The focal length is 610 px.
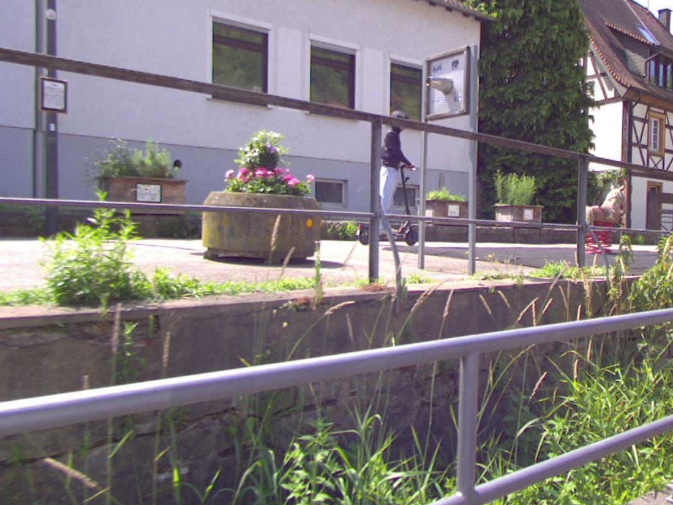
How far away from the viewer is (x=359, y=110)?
134 inches

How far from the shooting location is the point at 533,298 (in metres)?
4.14

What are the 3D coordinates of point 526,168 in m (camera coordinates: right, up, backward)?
(5.99, 2.55, -18.55)

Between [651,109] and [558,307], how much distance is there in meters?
21.7

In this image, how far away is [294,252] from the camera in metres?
5.01

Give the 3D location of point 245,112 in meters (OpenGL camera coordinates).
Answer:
(-2.08, 3.14, -14.41)

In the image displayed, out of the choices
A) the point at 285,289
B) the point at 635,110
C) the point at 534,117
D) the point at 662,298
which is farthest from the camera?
the point at 635,110

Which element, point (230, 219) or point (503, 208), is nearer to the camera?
point (230, 219)

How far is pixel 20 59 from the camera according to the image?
2530 mm

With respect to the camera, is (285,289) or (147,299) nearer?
(147,299)

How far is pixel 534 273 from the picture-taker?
460 centimetres

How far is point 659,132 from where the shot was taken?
22.6 metres

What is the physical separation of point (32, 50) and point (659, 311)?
4.24m

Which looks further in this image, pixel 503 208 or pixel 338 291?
pixel 503 208

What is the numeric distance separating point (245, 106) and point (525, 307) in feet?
37.6

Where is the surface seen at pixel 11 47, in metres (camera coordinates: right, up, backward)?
(-1.25, 0.77, -2.49)

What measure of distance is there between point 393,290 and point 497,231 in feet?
31.7

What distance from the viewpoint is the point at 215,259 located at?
5.02 m

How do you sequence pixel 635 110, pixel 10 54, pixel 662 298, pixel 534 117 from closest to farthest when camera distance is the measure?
pixel 10 54, pixel 662 298, pixel 534 117, pixel 635 110

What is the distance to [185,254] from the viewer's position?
212 inches

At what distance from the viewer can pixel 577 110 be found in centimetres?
2075

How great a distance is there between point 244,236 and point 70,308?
2.41 metres

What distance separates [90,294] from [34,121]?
35.0ft
